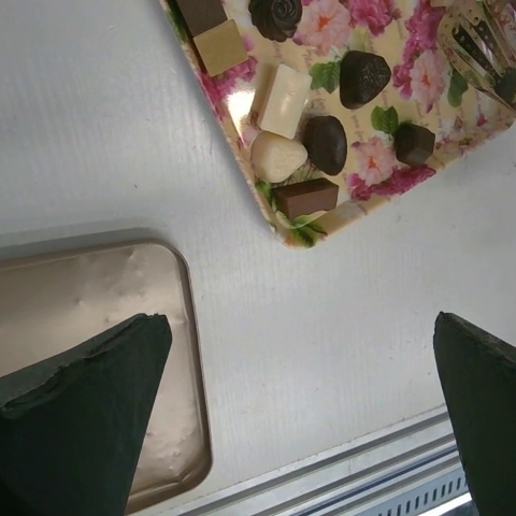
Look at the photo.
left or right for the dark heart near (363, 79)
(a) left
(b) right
b
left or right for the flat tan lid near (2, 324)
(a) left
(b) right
a
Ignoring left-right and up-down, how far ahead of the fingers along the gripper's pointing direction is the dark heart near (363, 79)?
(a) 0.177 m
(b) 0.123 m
a
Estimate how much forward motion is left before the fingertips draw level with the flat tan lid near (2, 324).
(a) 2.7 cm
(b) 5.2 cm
b
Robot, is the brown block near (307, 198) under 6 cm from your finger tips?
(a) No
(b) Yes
a
